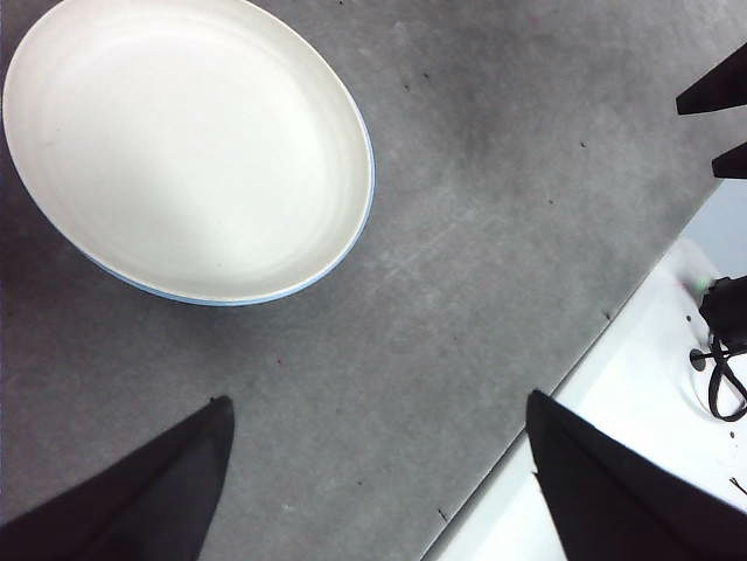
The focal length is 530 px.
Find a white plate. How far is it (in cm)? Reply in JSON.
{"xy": [184, 139], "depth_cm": 32.2}
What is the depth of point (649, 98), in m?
0.550
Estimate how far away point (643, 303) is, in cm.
46.1
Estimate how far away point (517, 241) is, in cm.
42.3
